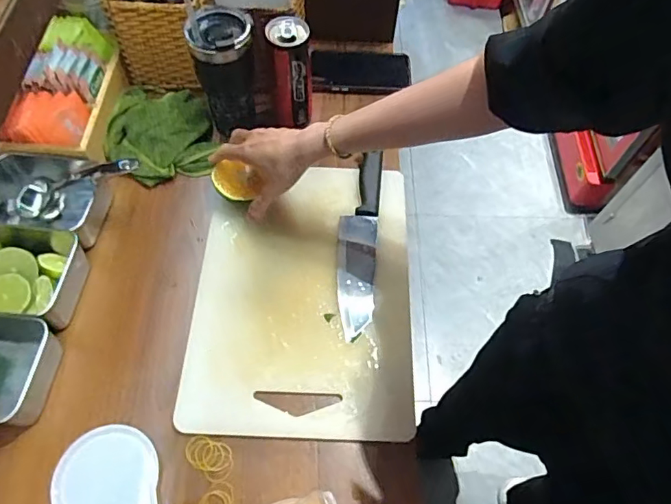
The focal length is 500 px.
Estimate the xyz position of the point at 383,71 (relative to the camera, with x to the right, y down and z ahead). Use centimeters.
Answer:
(7.7, -28.5, 78.6)

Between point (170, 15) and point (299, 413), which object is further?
point (170, 15)

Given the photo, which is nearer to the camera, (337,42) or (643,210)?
(337,42)

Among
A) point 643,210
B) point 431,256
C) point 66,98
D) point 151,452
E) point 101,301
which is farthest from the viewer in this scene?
point 431,256

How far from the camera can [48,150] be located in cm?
62.0

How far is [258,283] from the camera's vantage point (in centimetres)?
60.2

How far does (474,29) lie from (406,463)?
206.1 centimetres

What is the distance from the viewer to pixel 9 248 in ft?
1.862

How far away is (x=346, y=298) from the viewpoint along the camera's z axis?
585 mm

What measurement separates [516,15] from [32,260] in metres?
2.207

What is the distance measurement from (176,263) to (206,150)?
167 mm

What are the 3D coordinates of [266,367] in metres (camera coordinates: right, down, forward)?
(-0.076, 0.127, 0.546)

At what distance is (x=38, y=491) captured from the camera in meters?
0.483

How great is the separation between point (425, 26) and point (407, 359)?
197.9cm

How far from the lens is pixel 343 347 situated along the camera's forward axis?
55.6cm

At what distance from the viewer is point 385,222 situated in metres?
0.633

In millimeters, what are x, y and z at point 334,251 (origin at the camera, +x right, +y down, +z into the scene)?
(-1, 0, 626)

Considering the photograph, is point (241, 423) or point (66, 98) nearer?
point (241, 423)

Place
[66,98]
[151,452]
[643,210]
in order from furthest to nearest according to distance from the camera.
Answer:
1. [643,210]
2. [66,98]
3. [151,452]

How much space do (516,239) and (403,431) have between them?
123.7cm

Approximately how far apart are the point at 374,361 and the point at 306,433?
0.345 ft

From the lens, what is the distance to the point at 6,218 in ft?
2.032

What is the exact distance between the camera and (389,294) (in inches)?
23.47
